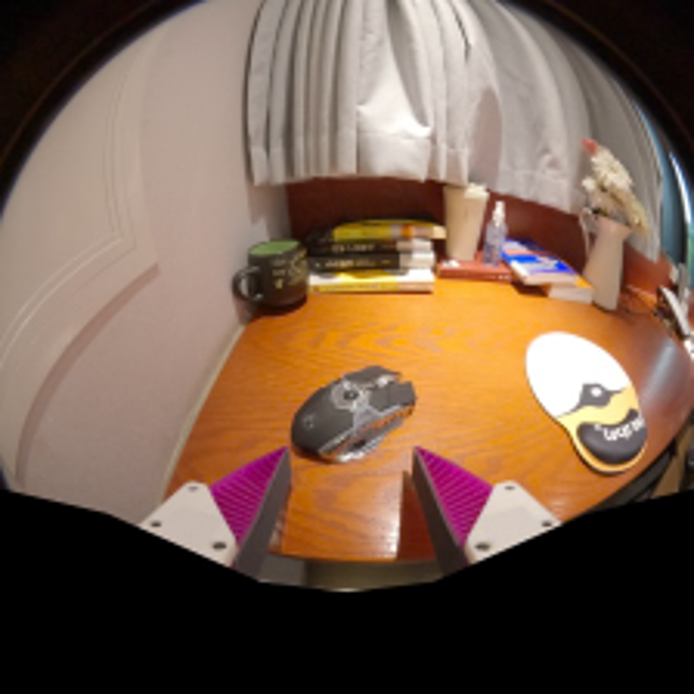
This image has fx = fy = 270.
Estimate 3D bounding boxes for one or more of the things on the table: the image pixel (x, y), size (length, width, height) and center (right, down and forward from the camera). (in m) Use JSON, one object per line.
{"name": "black computer mouse", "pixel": [348, 416], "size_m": [0.114, 0.057, 0.037], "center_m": [0.006, 0.061, 0.236]}

